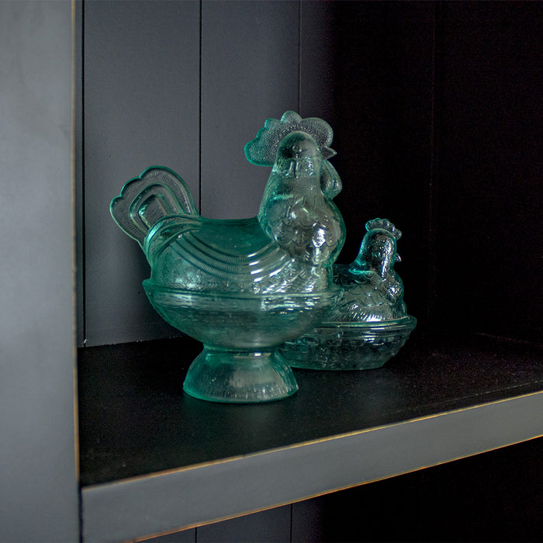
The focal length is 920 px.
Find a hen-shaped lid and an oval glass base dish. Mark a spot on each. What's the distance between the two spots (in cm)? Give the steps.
Hen-shaped lid: at (371, 278), depth ~ 78.1 cm
Oval glass base dish: at (240, 338), depth ~ 66.9 cm
Difference in the image plane ~ 11.6 cm
Depth difference = 78.1 - 66.9 = 11.2 cm
Distance = sqrt(difference in the image plane**2 + depth difference**2) = sqrt(11.6**2 + 11.2**2) = 16.1 cm
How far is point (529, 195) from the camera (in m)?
0.879
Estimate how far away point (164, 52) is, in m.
0.909
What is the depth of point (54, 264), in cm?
50.0
